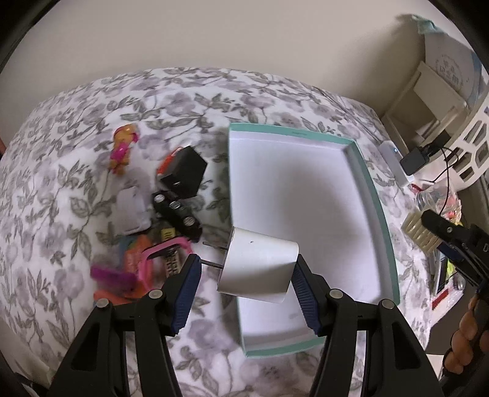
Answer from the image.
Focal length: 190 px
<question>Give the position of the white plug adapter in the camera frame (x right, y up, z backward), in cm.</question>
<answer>(0.8, -3.3, -10.3)</answer>
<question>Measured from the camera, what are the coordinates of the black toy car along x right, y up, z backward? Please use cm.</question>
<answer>(-6.8, -0.4, -18.5)</answer>
